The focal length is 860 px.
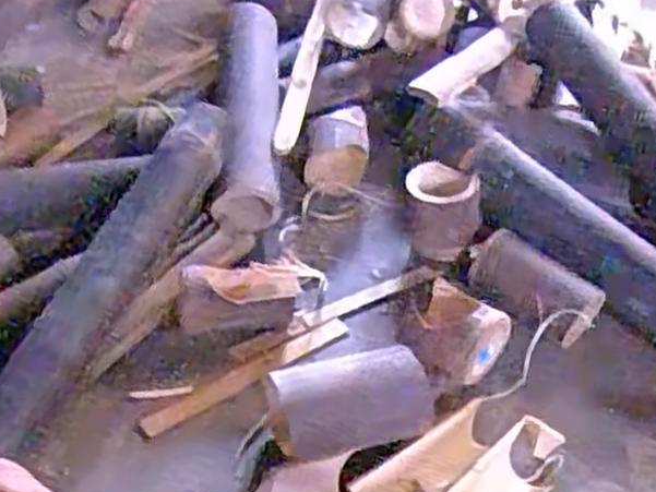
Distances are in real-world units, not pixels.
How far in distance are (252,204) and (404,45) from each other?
34.9 centimetres

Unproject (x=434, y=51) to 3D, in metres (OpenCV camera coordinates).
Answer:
(0.140, -0.254, 1.125)

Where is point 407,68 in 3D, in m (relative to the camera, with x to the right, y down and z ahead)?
(0.106, -0.238, 1.151)

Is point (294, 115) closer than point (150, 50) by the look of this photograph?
Yes

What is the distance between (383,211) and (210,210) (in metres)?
0.207

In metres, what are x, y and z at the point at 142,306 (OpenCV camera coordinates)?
(-0.182, 0.059, 0.852)

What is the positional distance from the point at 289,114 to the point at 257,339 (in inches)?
13.49

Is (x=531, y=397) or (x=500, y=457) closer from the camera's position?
(x=500, y=457)

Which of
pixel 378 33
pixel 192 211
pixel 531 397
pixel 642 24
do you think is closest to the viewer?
pixel 531 397

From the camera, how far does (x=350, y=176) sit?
1024 mm

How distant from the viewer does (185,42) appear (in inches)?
48.64

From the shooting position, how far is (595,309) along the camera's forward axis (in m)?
0.864

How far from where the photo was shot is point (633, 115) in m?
1.024

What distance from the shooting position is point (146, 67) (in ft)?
4.121

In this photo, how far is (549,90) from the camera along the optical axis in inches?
42.46

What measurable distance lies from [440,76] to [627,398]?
37.6 cm

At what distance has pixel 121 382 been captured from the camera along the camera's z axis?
0.806m

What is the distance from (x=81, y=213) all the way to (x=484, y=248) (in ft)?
1.393

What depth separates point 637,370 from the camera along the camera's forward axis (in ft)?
2.738

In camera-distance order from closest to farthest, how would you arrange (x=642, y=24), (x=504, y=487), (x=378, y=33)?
(x=504, y=487)
(x=378, y=33)
(x=642, y=24)

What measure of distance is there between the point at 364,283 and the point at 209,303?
0.173 meters

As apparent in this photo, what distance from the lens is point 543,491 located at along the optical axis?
74.8 cm

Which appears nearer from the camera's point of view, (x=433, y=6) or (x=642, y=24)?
(x=433, y=6)
